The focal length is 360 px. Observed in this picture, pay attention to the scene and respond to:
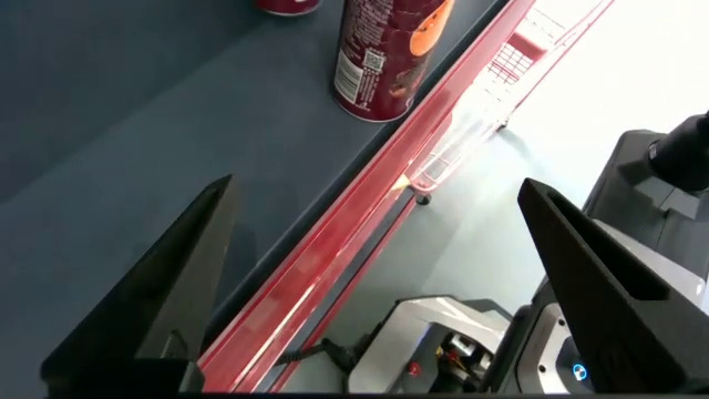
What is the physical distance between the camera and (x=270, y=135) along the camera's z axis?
9.82 inches

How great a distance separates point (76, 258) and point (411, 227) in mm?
1131

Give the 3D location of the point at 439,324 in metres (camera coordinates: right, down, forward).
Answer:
(0.217, 0.300, 0.935)

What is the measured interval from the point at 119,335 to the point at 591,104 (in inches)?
83.50

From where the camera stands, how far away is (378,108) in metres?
0.26

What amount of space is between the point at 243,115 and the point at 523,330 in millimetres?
391

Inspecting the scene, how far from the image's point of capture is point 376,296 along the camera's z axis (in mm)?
1146

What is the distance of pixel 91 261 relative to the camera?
0.649ft

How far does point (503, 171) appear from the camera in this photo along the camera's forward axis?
1471 mm

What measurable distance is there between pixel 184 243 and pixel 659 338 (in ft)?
0.35

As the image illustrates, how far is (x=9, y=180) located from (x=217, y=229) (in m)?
0.20

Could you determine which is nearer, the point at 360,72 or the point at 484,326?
the point at 360,72

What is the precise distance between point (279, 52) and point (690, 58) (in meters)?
2.51

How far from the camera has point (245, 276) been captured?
8.17 inches

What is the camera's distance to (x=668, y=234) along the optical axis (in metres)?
0.45

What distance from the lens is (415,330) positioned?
921 millimetres

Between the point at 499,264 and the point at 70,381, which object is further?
the point at 499,264

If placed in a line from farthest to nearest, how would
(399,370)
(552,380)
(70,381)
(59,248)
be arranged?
(399,370)
(552,380)
(59,248)
(70,381)

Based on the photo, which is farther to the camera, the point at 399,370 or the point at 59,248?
the point at 399,370

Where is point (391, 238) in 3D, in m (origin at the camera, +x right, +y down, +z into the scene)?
(0.125, 0.105, 1.237)

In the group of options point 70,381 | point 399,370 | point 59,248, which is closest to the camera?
point 70,381

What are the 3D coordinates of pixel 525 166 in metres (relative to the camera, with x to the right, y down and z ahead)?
(0.711, -0.173, 1.502)

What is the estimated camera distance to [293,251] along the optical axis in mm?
219
